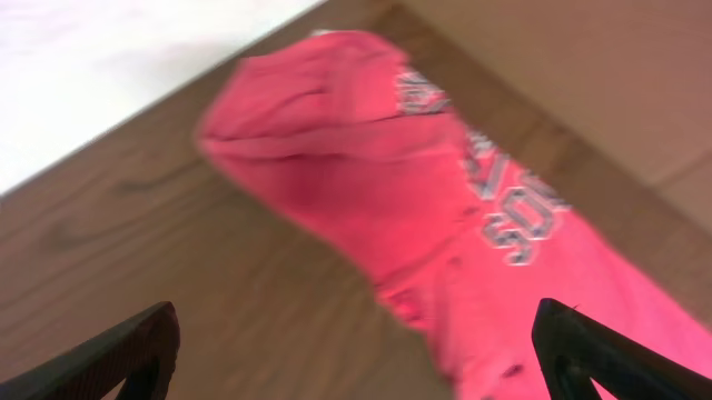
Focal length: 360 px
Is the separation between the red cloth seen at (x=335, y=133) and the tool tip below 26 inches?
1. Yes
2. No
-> 1
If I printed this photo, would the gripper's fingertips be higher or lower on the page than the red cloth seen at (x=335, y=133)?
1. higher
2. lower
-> 2
